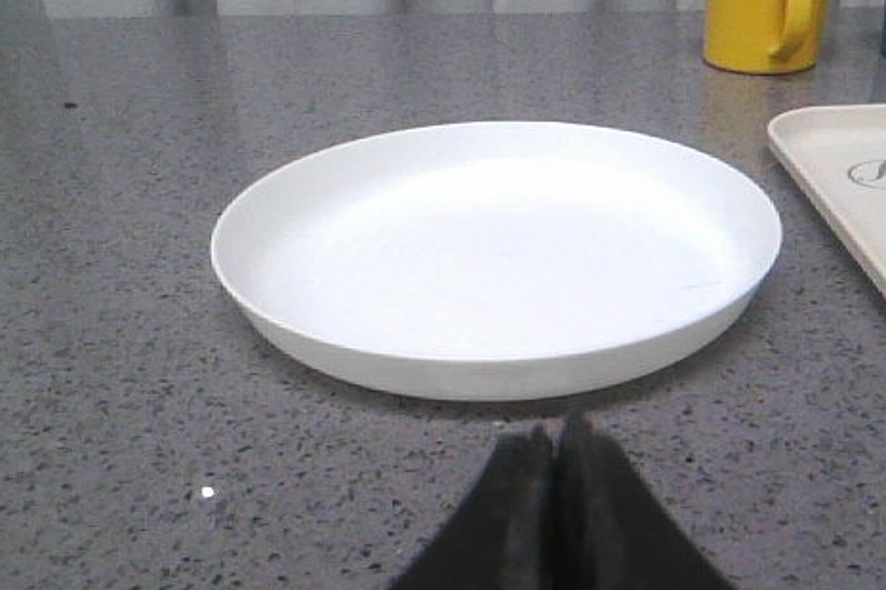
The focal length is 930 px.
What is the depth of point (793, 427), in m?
0.239
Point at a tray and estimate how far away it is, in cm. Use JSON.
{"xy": [471, 259], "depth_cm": 32.7}
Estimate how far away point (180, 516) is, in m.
0.212
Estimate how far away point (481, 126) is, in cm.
39.4
